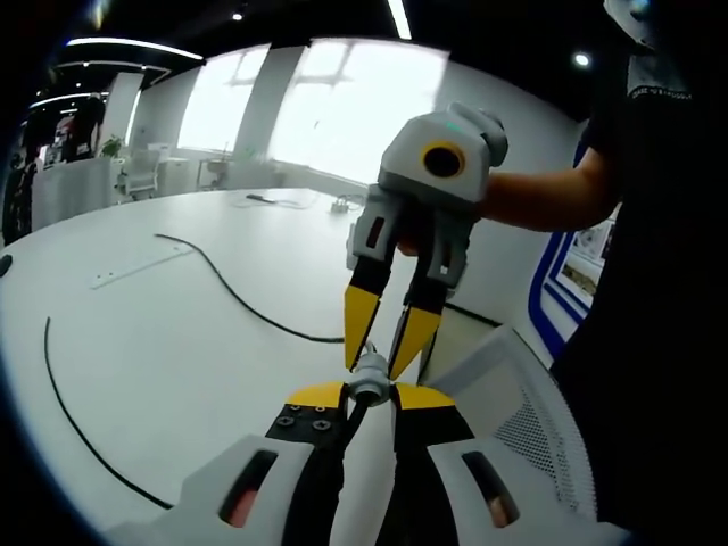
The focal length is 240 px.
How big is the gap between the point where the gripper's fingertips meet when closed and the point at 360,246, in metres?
0.090

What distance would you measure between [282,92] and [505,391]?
3.495 m

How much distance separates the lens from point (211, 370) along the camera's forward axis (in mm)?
244

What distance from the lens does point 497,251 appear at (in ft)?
7.168

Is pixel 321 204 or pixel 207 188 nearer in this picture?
pixel 321 204

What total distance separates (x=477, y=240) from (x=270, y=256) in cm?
214.0

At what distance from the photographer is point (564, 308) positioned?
135.9 cm

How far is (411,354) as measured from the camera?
138mm

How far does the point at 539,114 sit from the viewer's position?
161.3 centimetres

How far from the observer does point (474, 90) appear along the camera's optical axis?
5.786 ft

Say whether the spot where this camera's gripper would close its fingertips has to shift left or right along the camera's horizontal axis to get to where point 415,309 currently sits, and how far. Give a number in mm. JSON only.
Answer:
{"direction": "right", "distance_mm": 26}

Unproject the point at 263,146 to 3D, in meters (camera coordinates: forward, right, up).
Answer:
(2.597, -1.370, 1.684)

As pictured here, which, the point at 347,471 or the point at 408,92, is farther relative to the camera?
the point at 408,92

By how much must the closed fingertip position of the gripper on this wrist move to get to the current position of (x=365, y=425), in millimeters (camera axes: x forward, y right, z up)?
(142, -7, -128)

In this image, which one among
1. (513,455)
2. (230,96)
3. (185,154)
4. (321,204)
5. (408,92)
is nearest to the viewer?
(513,455)

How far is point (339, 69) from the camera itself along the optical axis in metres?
2.099

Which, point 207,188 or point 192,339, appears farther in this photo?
point 207,188

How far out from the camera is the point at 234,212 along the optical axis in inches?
33.53

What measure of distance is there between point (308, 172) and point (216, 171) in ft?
4.402

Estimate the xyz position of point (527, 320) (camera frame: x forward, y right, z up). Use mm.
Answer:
(1886, 1495, -422)

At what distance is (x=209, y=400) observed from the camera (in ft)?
0.675

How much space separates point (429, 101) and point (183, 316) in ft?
8.843

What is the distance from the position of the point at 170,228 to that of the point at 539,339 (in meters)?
2.400

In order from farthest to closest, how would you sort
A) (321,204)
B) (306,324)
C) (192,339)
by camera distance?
(321,204) > (306,324) > (192,339)

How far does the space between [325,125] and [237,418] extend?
114.80 inches

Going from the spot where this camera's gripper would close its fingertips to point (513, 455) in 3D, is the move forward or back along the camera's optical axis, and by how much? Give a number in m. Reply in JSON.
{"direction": "back", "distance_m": 0.070}

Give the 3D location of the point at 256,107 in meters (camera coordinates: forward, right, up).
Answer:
(2.453, -1.542, 2.313)
